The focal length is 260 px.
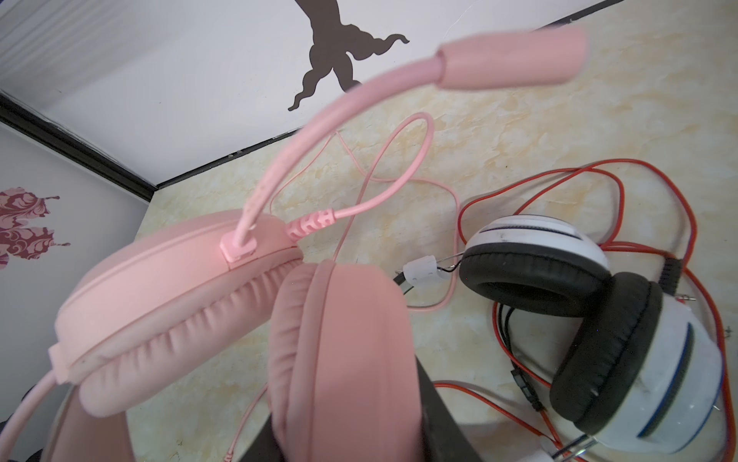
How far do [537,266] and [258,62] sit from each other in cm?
50.5

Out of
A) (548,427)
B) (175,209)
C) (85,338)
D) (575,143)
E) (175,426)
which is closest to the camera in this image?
(85,338)

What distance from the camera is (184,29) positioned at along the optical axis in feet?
1.361

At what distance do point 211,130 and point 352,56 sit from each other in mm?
338

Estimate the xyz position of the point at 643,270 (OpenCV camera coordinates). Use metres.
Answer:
(0.250, 0.042, 0.226)

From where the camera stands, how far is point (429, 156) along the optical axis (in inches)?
14.55

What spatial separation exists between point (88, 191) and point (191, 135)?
0.262m

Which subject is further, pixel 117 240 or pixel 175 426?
pixel 117 240

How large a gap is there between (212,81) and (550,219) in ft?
1.834

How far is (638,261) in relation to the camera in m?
0.230

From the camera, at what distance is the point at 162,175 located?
660 mm

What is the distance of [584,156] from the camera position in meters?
0.288

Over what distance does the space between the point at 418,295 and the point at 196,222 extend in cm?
23.6

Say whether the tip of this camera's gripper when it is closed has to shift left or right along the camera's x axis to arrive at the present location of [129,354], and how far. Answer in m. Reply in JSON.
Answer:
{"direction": "left", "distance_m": 0.089}

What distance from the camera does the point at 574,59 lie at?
0.067 meters

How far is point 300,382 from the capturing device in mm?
63

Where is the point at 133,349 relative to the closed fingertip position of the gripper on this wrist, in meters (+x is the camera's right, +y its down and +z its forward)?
(-0.088, -0.002, 0.008)

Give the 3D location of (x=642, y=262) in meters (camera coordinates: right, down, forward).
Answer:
(0.251, 0.037, 0.229)

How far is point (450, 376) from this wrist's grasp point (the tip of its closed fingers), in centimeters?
19.7

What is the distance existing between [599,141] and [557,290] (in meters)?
0.217

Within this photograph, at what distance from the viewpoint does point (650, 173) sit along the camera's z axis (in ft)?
0.842

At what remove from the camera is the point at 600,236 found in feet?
0.819

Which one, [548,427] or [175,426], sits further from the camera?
[175,426]

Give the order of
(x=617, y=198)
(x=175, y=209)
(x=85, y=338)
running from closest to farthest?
(x=85, y=338) < (x=617, y=198) < (x=175, y=209)

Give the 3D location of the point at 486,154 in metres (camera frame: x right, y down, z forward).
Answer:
(0.167, -0.078, 0.336)

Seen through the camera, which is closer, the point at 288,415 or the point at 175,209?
the point at 288,415

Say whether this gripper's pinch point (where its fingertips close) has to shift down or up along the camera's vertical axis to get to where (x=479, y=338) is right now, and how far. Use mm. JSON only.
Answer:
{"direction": "down", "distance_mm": 58}
